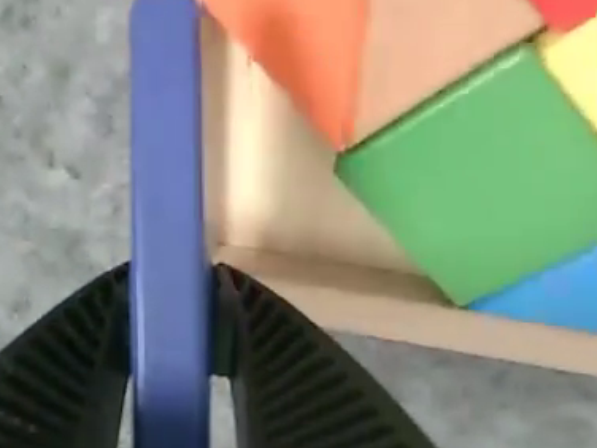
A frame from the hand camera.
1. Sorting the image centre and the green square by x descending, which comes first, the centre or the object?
The object.
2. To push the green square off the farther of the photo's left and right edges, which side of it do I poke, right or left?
Right.
